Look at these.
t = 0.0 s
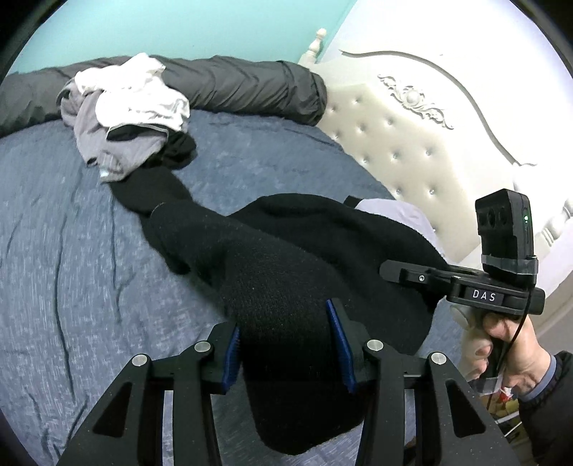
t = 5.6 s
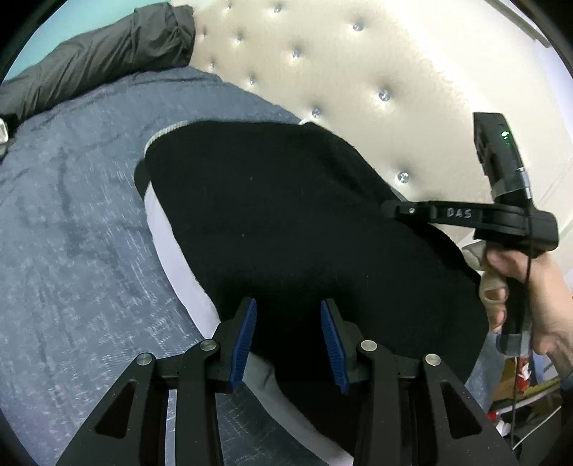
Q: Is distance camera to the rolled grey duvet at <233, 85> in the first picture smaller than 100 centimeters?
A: yes
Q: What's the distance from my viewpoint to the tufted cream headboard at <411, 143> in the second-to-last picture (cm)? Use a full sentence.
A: The distance between the lens and the tufted cream headboard at <411, 143> in the second-to-last picture is 66.5 centimeters.
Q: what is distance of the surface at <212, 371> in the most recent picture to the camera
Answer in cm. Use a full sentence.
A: The estimated depth of the surface at <212, 371> in the most recent picture from the camera is 6.6 centimeters.
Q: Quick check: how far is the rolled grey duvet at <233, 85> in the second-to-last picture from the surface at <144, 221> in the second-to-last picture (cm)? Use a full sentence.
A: Taking depth into account, the rolled grey duvet at <233, 85> in the second-to-last picture and the surface at <144, 221> in the second-to-last picture are 71.1 centimeters apart.
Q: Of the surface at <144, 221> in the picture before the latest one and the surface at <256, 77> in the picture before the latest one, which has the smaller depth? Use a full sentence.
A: From the camera's viewpoint, the closer of the surface at <144, 221> in the picture before the latest one and the surface at <256, 77> in the picture before the latest one is the surface at <144, 221> in the picture before the latest one.
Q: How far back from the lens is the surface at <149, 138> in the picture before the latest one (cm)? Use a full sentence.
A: From the lens, the surface at <149, 138> in the picture before the latest one is about 41.7 centimeters away.
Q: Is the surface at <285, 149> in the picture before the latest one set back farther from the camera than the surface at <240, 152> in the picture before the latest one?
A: yes
